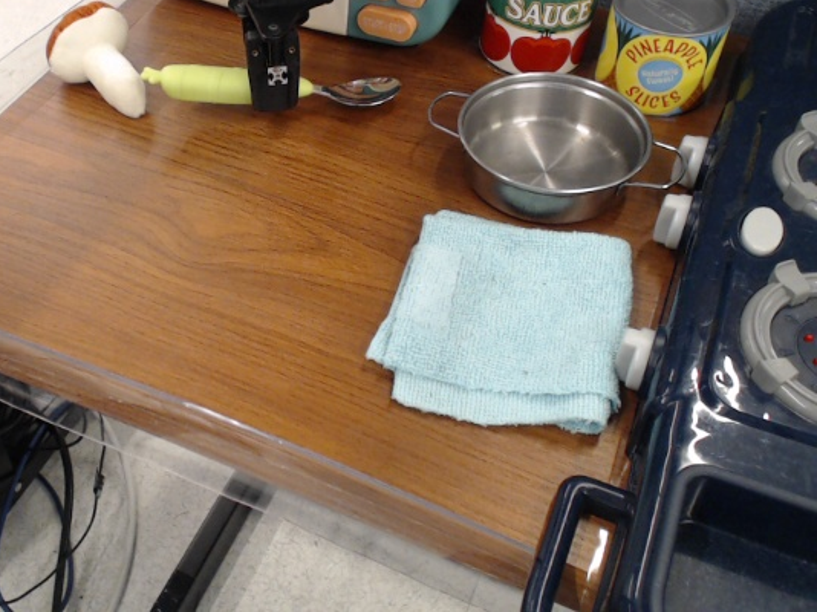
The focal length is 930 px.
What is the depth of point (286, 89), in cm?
52.7
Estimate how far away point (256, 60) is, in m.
0.502
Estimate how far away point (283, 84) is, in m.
0.525
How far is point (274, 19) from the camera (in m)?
0.483
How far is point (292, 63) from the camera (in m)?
0.506
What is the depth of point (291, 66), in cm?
50.7
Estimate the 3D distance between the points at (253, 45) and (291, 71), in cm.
2.7
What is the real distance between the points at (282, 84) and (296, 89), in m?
0.010
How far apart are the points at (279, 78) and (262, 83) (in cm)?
3.8
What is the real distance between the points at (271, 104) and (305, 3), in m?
0.064
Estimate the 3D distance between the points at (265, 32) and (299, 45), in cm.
3.2
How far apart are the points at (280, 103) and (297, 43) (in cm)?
4.4
